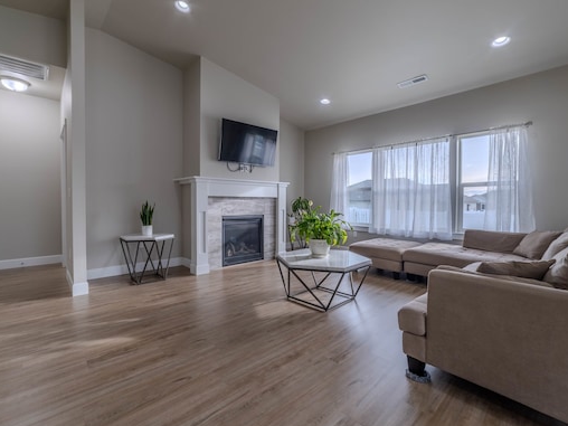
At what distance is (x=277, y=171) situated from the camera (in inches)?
219

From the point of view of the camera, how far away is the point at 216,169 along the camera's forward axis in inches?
183

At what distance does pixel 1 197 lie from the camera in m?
4.39

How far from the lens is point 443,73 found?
13.7ft

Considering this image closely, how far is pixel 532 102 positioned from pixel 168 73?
5482mm

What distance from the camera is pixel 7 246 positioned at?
4.45 meters

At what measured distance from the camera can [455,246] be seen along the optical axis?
4382mm

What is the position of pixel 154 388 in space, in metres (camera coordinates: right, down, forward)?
(-0.78, 1.05, 1.71)

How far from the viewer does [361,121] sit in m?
5.98

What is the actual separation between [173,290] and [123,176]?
6.42 ft

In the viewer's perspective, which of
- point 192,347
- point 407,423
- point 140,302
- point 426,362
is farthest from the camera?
point 140,302

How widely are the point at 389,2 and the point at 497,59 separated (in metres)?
1.86

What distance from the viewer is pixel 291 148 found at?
22.2 ft

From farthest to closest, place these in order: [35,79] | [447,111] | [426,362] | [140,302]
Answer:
[447,111] > [35,79] > [140,302] > [426,362]

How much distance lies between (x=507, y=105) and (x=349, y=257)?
3.41m

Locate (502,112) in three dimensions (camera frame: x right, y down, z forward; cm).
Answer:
(322, -149, 429)

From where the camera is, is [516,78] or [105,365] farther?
[516,78]

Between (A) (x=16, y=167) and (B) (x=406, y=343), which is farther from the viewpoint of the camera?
(A) (x=16, y=167)

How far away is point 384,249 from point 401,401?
2.88 m

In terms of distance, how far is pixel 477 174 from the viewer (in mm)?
4534

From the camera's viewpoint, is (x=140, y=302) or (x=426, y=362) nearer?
(x=426, y=362)

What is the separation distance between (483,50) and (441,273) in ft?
11.2

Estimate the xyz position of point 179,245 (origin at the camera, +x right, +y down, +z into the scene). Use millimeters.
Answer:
(-1807, 559, 4918)
